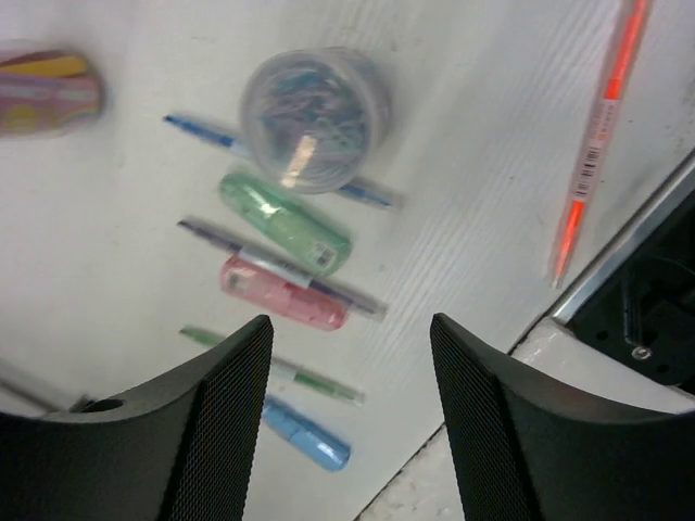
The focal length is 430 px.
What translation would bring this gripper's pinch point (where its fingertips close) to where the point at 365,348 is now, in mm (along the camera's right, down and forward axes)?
(8, 38, 145)

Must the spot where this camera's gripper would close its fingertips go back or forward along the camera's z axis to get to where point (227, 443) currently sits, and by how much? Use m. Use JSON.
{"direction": "back", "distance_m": 0.049}

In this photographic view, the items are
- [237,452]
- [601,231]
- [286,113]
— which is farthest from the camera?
[601,231]

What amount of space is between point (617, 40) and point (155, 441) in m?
0.229

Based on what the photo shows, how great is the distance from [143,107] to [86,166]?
0.211ft

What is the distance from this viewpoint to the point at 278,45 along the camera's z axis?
0.718ft

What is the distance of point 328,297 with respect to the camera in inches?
10.87

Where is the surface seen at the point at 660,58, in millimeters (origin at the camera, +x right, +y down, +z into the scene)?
(134, -92, 186)

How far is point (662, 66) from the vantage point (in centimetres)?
18.7

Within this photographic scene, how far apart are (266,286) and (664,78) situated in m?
0.234

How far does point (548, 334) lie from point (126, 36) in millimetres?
296

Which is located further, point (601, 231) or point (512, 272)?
point (512, 272)

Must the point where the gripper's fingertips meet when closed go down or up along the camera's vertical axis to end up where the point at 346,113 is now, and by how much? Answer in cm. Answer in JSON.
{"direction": "up", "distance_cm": 8.4}

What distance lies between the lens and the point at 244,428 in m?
0.116

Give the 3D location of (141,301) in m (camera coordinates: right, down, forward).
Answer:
(-0.162, 0.026, 0.320)

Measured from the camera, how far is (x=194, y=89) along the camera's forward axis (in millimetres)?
239

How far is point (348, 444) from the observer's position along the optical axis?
1.121 ft

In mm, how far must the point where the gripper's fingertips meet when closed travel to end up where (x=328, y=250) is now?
106

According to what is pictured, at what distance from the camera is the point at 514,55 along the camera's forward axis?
0.650ft

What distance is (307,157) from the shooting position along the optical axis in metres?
0.195

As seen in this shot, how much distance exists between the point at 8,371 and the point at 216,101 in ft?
1.128

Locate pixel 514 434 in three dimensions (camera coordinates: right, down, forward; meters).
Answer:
(0.030, 0.032, 0.080)

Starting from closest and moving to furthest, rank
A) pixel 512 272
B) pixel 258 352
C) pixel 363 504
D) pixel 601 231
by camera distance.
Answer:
pixel 258 352 → pixel 601 231 → pixel 512 272 → pixel 363 504

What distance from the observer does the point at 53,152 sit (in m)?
0.278

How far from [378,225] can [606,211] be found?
121 millimetres

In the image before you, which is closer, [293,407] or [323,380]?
[323,380]

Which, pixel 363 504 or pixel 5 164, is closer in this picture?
pixel 5 164
